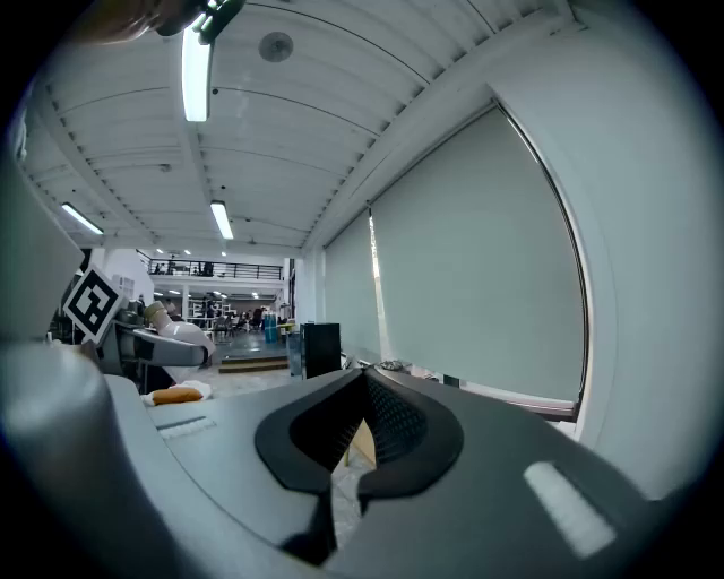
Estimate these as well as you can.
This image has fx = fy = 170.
Does the spot at pixel (332, 146) or the spot at pixel (468, 241) sit farther from the camera? -> the spot at pixel (332, 146)
I'd like the distance from the camera to the spot at pixel (336, 295). -> 2.90 m
Between the spot at pixel (393, 296) and the spot at pixel (216, 302), which is nearer the lens? -> the spot at pixel (393, 296)
Which one is closer to the lens, the spot at pixel (313, 265) or the spot at pixel (462, 204), in this image? -> the spot at pixel (462, 204)
What distance is there between the spot at pixel (393, 296) and the spot at pixel (332, 146)? -> 1.76 m
Any idea how far the spot at pixel (468, 241) is from the spot at pixel (462, 204)? -> 0.29 m
